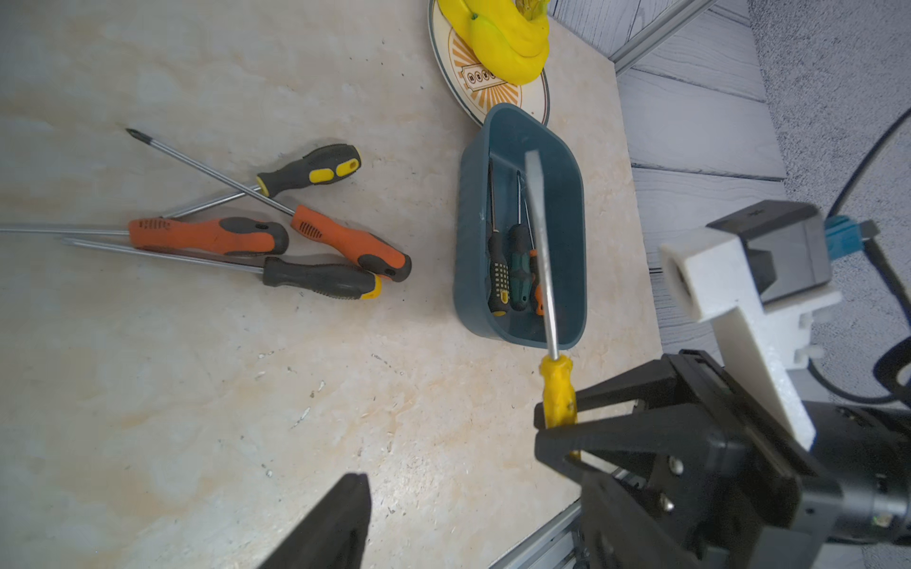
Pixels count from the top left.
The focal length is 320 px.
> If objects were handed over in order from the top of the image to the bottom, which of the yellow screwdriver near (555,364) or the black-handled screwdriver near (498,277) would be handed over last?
the yellow screwdriver
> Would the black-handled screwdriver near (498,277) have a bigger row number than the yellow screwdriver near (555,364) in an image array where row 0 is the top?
no
